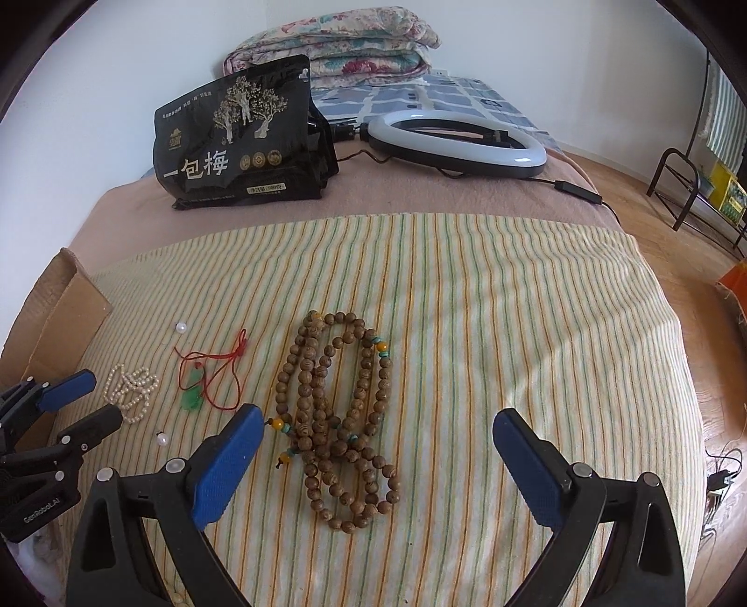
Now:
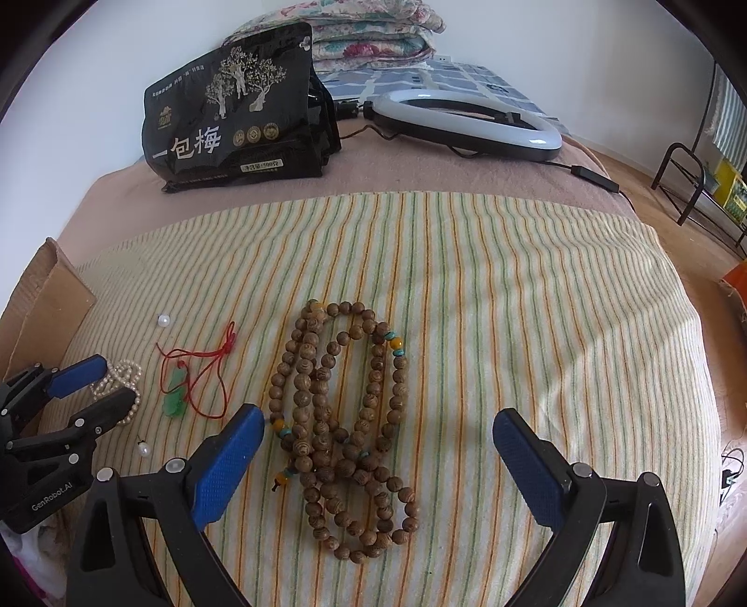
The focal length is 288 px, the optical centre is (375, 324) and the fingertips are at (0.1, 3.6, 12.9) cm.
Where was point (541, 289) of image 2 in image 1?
[513, 298]
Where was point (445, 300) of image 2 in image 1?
[425, 310]
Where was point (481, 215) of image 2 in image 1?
[462, 233]
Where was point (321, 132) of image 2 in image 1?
[320, 157]
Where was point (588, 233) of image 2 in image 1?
[564, 245]
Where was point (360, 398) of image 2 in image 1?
[352, 391]
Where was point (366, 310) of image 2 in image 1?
[357, 319]
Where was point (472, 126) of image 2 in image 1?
[459, 149]
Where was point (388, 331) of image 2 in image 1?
[374, 337]
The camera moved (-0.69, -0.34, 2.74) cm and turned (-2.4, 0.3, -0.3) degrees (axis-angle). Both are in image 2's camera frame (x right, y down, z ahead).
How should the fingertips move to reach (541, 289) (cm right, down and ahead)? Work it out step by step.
Match in image 1: (513, 298)
Lens distortion: too large to triangulate
Depth by eye ≈ 15.1 cm
Right of the camera ≈ 9.9 cm
Down from the camera ≈ -2.1 cm
From the fingertips = (right, down, depth) - fingertips = (9.9, -2.1, 15.1) - (0.1, 3.6, 12.9) = (9.8, -5.7, 2.2) cm
Is that point where the fingertips would close? no
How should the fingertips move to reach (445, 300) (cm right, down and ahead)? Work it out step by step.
Match in image 1: (425, 310)
Lens distortion: small
Without the rotation = (425, 310) rotated by (2.4, -0.3, 0.3) degrees = (424, 298)
Shift in x = 424 - 445 = -21 px
Pixels from centre = 424 - 375 = 49 px
Depth = (focal length * move right - pixels from centre * move ahead) / shift = (288 * (-0.69) - 49 * 2.74) / (-21) = (-198.72 - 134.26) / (-21) = -332.98 / (-21) = 15.9 cm
Right of the camera = (x - centre x) * depth / focal length = (445 - 375) * 15.9 / 288 = 3.9 cm
Down from the camera = (y - centre y) * depth / focal length = (300 - 324) * 15.9 / 288 = -1.3 cm
From the fingertips = (right, down, depth) - fingertips = (3.9, -1.3, 15.9) - (0.1, 3.6, 12.9) = (3.8, -4.9, 3.0) cm
Is that point where the fingertips would close? no
